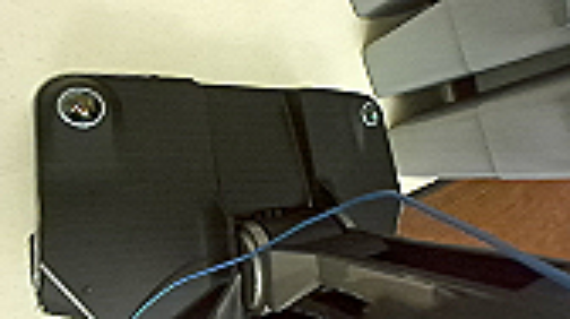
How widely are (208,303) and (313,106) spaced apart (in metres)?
0.511

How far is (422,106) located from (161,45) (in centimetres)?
81.1

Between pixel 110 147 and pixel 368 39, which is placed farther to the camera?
pixel 368 39

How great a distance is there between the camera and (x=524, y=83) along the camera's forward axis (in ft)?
2.601

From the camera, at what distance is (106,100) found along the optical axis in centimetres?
43.1

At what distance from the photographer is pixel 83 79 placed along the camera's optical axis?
16.49 inches

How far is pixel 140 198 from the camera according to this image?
0.431 meters

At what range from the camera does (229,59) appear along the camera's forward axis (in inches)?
32.91

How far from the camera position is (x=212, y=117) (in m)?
0.540

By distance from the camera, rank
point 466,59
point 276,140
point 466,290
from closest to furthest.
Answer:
point 466,290 → point 276,140 → point 466,59

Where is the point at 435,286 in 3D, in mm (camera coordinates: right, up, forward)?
(104, -88, 212)

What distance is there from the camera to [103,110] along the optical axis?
1.379 feet

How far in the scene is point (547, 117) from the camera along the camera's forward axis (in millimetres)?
720

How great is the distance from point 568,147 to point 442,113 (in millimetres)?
282

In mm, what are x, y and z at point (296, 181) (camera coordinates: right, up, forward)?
(23, -43, 593)

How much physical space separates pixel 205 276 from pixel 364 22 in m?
0.965

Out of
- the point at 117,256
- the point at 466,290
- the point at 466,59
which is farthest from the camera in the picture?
the point at 466,59

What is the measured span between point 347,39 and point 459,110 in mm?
432

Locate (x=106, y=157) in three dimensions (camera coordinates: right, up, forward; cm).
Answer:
(-24.3, 0.2, 42.2)

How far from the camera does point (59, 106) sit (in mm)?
397

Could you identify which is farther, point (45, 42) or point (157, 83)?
point (45, 42)

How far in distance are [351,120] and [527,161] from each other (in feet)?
1.574

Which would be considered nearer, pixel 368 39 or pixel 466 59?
pixel 466 59
